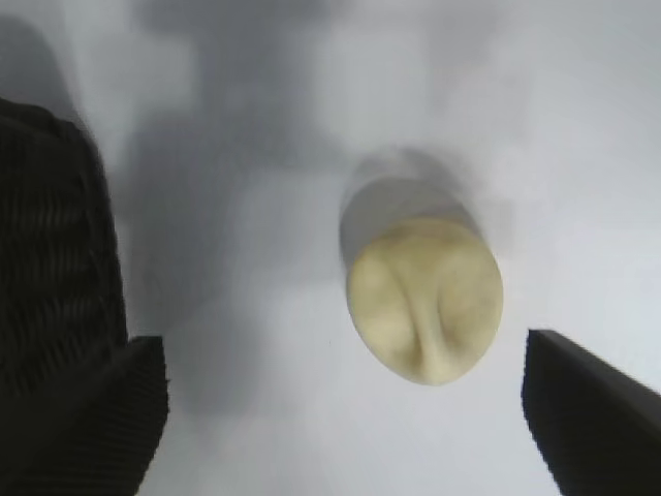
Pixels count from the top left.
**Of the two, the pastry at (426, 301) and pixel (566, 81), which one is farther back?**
pixel (566, 81)

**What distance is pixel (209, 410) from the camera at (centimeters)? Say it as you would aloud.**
twenty-seven centimetres

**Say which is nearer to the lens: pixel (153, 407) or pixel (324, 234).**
pixel (153, 407)

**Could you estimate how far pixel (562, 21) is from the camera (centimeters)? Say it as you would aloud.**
twenty-one centimetres

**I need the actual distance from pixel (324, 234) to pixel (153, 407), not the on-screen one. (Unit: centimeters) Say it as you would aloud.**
fourteen centimetres

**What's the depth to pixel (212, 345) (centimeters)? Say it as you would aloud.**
twenty-six centimetres

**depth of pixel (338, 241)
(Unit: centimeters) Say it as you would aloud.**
twenty-four centimetres

